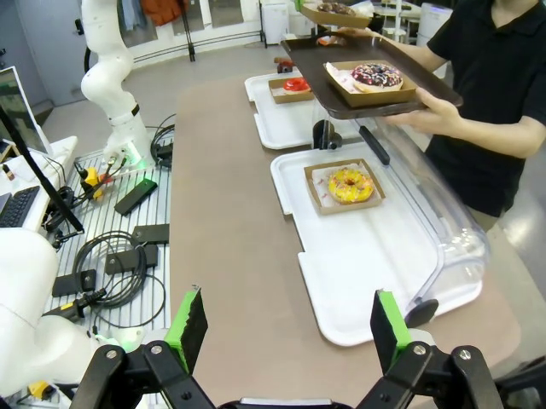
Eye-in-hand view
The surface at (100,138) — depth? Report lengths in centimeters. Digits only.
258.0
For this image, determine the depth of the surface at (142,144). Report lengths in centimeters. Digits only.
100.8
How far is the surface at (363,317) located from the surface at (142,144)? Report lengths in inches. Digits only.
36.0
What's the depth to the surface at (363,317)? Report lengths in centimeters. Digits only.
46.1
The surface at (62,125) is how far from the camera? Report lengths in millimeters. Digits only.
2949
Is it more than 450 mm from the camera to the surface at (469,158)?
yep
